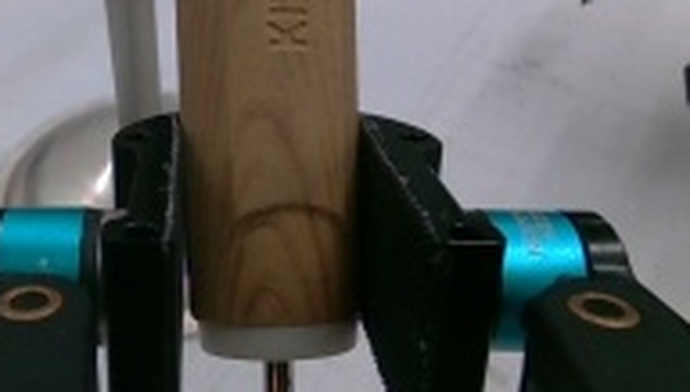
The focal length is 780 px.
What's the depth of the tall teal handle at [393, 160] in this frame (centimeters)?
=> not found
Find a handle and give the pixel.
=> [267, 19]
